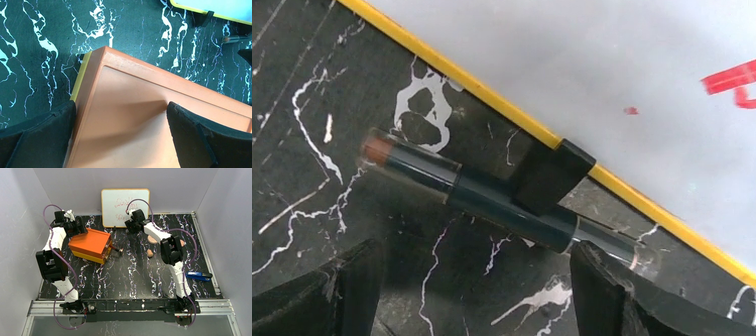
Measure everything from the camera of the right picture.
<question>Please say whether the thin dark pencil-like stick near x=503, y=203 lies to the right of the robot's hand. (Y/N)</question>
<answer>Y</answer>
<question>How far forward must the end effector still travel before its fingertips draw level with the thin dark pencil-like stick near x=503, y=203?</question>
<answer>0.8 inches</answer>
